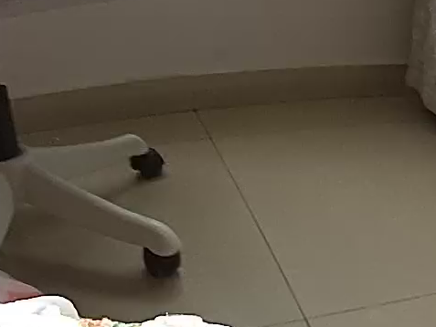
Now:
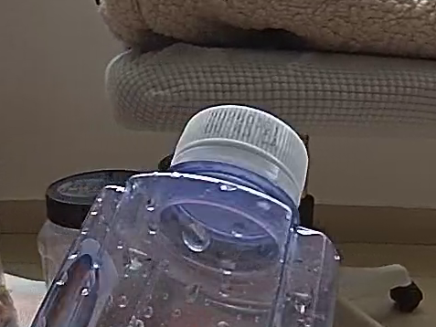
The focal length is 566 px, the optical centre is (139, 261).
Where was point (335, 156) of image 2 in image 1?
[71, 43]
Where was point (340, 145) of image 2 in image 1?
[74, 31]
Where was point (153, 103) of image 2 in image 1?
out of view
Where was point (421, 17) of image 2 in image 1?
out of view
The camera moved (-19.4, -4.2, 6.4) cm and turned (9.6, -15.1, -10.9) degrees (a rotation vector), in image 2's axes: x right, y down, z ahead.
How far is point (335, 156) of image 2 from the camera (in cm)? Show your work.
Match in image 1: (71, 43)
Lens distortion: too large to triangulate
Estimated depth ≈ 122.5 cm
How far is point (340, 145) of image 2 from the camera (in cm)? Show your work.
Match in image 1: (74, 31)
Lens distortion: too large to triangulate
Estimated depth ≈ 121.4 cm
